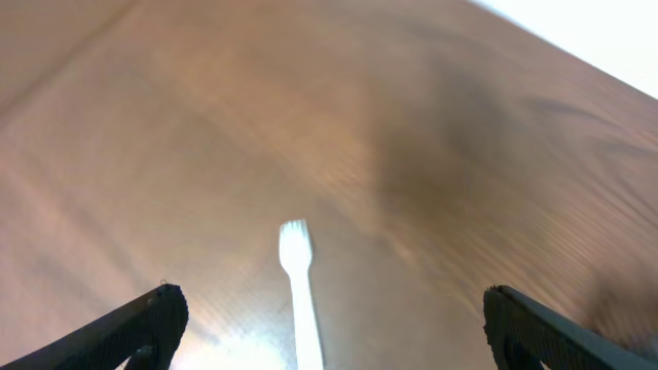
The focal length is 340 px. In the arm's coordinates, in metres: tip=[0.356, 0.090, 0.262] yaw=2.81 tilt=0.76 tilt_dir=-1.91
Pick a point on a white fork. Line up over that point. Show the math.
White fork: at (295, 251)
Where the gripper would land: (329, 292)
Gap right in the image ≈ -0.037 m
Gap up in the image ≈ 0.043 m
Image right, in the arm's axes = (cos(yaw), sin(yaw)) = (cos(2.81), sin(2.81)) = (-0.946, 0.326)
Image up, in the arm's axes = (-sin(yaw), cos(yaw)) = (-0.326, -0.946)
Move = gap right × image right + gap up × image up = -0.037 × (-0.946, 0.326) + 0.043 × (-0.326, -0.946) = (0.021, -0.053) m
Goal = tip + move = (0.356, 0.090) + (0.021, -0.053) = (0.377, 0.037) m
Length of the move = √(0.021² + (-0.053)²) = 0.057 m
Lined up before moving (within 0.02 m)? 0.057 ≥ 0.02, so no
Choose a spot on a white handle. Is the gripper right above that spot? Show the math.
White handle: at (306, 338)
Where the gripper would land: (329, 292)
Gap right in the image ≈ -0.022 m
Gap up in the image ≈ -0.046 m
Image right, in the arm's axes = (cos(yaw), sin(yaw)) = (cos(2.81), sin(2.81)) = (-0.946, 0.326)
Image up, in the arm's axes = (-sin(yaw), cos(yaw)) = (-0.326, -0.946)
Move = gap right × image right + gap up × image up = -0.022 × (-0.946, 0.326) + (-0.046) × (-0.326, -0.946) = (0.036, 0.036) m
Goal = tip + move = (0.356, 0.090) + (0.036, 0.036) = (0.392, 0.126) m
Length of the move = √(0.036² + 0.036²) = 0.051 m
Lined up (within 0.02 m)? 0.051 ≥ 0.02, so no
